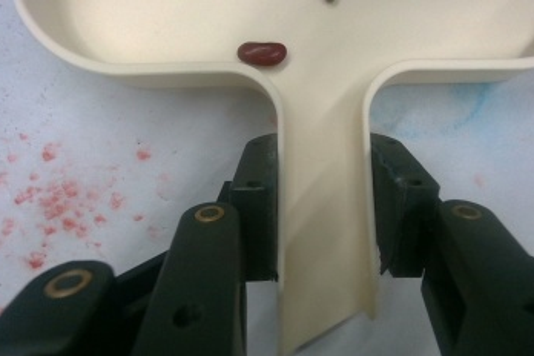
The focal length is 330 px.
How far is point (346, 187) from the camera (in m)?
0.10
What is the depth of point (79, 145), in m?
0.11
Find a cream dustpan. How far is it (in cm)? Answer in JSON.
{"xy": [324, 45], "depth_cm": 10.7}
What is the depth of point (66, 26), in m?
0.10
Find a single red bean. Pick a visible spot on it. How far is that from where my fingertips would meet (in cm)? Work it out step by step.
Where the fingertips would meet: pixel (318, 169), depth: about 10.8 cm
Single red bean: pixel (263, 51), depth: about 10.1 cm
Ahead = object depth - fingertip depth = 10.1 - 10.8 = -0.7 cm
Right of the fingertips: about -1.7 cm
Down from the fingertips: about -3.6 cm
Straight-line distance = sqrt(ahead^2 + right^2 + down^2) = sqrt((-0.7)^2 + (-1.7)^2 + (-3.6)^2) = 4.0 cm
